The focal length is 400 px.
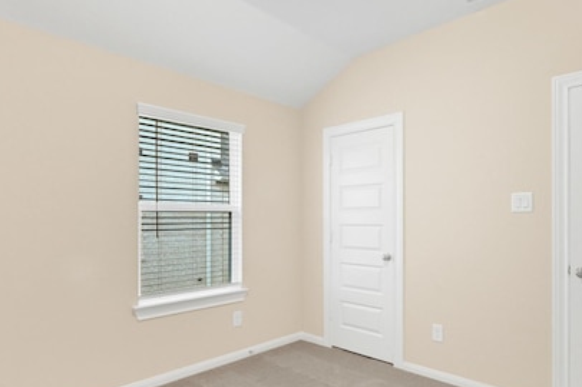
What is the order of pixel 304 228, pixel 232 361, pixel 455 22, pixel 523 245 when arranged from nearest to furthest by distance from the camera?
1. pixel 523 245
2. pixel 455 22
3. pixel 232 361
4. pixel 304 228

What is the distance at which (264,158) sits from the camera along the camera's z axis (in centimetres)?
384

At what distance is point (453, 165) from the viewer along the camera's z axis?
9.41 feet

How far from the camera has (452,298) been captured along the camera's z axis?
2.81 metres

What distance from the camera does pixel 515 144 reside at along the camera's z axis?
2.53 m

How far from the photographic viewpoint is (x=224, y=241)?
12.0ft

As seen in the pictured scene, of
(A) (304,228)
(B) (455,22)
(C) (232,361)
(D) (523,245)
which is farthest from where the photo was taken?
(A) (304,228)

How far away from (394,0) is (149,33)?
1678 mm

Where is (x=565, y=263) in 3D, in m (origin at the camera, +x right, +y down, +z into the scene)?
(1.71, 0.43, 2.24)

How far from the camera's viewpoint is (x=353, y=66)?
364 centimetres

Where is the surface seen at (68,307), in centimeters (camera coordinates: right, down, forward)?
(-142, 75, 269)

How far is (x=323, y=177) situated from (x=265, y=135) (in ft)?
2.20

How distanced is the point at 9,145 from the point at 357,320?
2.82 meters

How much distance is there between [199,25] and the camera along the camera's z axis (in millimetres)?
2953

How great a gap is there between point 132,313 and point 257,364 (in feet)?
3.61

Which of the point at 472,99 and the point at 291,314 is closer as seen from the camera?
the point at 472,99

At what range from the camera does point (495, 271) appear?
2.57 meters

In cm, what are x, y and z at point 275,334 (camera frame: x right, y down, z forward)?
(-13, 139, 381)

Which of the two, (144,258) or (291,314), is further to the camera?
(291,314)

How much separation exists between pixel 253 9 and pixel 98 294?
2.24 metres

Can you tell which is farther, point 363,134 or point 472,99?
point 363,134

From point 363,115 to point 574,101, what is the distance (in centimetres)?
166

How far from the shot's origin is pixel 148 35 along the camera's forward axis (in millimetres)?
2922
